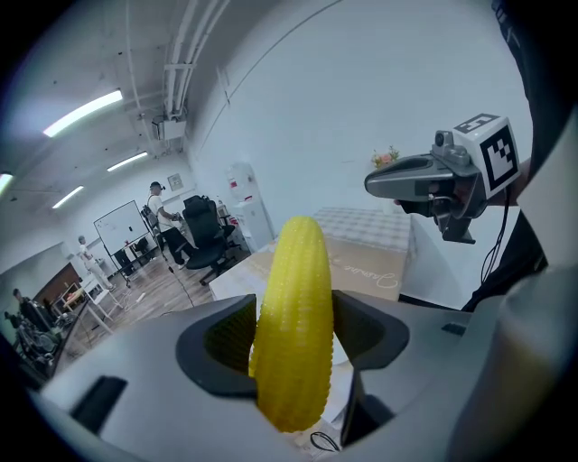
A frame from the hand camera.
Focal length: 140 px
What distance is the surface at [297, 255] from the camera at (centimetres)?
10.0 centimetres or so.
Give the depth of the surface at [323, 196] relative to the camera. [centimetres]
About 99.4 centimetres from the camera.
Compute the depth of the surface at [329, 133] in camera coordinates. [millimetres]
It's about 747 millimetres away.
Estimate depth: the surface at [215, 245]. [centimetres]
164.9 centimetres or so.
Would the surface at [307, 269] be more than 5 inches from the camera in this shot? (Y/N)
N
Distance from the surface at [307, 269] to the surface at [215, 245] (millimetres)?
The distance is about 1853 millimetres.
